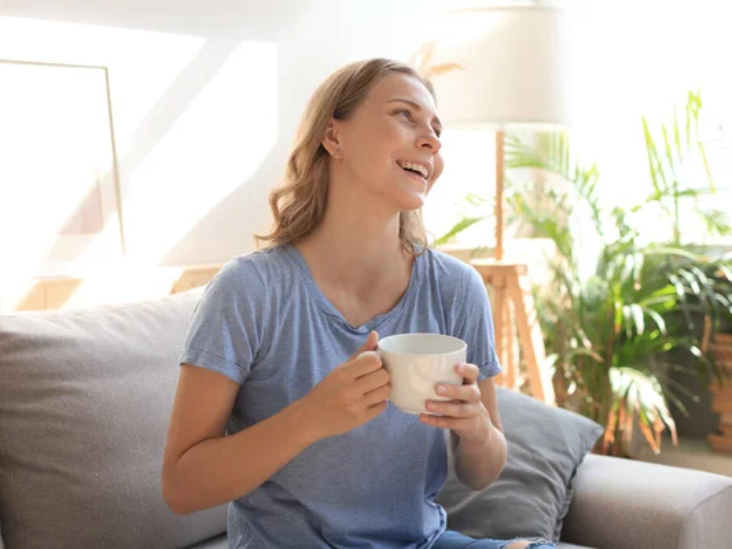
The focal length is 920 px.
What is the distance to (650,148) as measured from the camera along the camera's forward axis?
11.1 feet

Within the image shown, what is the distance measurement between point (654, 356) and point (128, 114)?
93.3 inches

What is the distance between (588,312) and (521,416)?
1.60m

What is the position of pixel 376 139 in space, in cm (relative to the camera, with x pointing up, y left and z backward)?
(21, -2, -141)

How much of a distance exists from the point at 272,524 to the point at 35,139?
132 cm

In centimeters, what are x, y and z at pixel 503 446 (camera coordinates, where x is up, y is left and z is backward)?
(-27, -21, -144)

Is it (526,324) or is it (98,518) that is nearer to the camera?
(98,518)

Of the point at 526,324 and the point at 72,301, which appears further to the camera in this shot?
the point at 526,324

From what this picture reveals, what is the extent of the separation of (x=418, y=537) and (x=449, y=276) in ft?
1.37

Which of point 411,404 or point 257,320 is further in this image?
point 257,320

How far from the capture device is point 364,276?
146 centimetres

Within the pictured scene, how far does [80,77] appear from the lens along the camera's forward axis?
2332mm

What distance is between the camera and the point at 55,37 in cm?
228

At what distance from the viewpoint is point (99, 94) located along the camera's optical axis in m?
2.37

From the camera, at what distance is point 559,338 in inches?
139

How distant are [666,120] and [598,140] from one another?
30 centimetres

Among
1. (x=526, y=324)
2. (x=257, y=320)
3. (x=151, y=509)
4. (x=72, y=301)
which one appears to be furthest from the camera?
(x=526, y=324)

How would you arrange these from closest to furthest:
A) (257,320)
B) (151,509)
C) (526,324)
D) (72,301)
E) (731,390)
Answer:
(257,320)
(151,509)
(72,301)
(526,324)
(731,390)

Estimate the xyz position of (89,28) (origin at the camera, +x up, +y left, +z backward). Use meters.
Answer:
(0.63, 0.71, -2.36)

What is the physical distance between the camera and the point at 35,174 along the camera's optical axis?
225 cm

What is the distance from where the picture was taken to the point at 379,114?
1.43 meters

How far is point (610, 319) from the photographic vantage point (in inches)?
133

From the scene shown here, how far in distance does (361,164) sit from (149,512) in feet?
2.32
